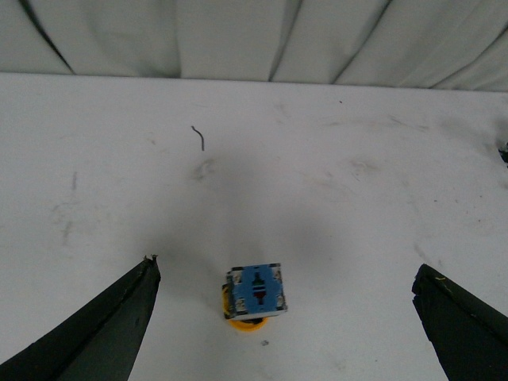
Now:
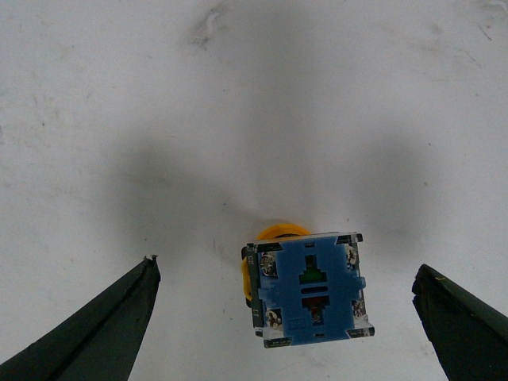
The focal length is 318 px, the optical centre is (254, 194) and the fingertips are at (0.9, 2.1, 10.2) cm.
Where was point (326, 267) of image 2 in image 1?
[264, 277]
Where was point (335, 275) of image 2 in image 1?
[268, 281]
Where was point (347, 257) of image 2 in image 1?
[274, 273]
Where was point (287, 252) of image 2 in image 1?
[246, 271]
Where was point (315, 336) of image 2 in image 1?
[260, 309]
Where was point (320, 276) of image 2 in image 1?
[261, 282]
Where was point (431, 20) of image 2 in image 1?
[326, 170]
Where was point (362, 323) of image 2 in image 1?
[282, 304]
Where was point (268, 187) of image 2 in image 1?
[236, 260]
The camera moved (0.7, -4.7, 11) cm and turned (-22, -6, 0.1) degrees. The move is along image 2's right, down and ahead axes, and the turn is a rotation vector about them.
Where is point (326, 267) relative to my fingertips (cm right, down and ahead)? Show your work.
In image 1: (264, 277)
Lens distortion: small
Without the rotation = (264, 277) rotated by (22, 6, -0.1) degrees = (297, 153)
Parallax in y = 153 − 267 = -114 px
Pixels from centre = 153 − 194 = -41 px
Depth = (focal length × move down − pixels from centre × move ahead) / parallax = (318 × (-4.7) − (-41) × 11) / (-114) = (-1494.6 − (-451)) / (-114) = -1043.6 / (-114) = 9.2 cm
Right of the camera = (x − centre x) × depth / focal length = (326 − 254) × 9.2 / 318 = 2.1 cm
Down from the camera = (y − centre y) × depth / focal length = (267 − 194) × 9.2 / 318 = 2.1 cm
Offset = (right, down, depth) − fingertips = (2.1, 2.1, 9.2) − (0.9, 2.1, 10.2) = (1.2, 0.0, -1.0) cm
If I closed now, would that point be between the fingertips? yes
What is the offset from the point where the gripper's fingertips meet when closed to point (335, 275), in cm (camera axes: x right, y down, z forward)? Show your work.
In image 1: (268, 281)
Lens distortion: small
Without the rotation = (268, 281) rotated by (22, 6, -0.1) degrees = (301, 157)
Parallax in y = 157 − 275 = -118 px
Pixels from centre = 157 − 194 = -37 px
Depth = (focal length × move down − pixels from centre × move ahead) / parallax = (318 × (-4.7) − (-37) × 11) / (-118) = (-1494.6 − (-407)) / (-118) = -1087.6 / (-118) = 9.2 cm
Right of the camera = (x − centre x) × depth / focal length = (335 − 254) × 9.2 / 318 = 2.3 cm
Down from the camera = (y − centre y) × depth / focal length = (275 − 194) × 9.2 / 318 = 2.3 cm
Offset = (right, down, depth) − fingertips = (2.3, 2.3, 9.2) − (0.9, 2.1, 10.2) = (1.4, 0.2, -1.0) cm
If I closed now, would that point be between the fingertips? yes
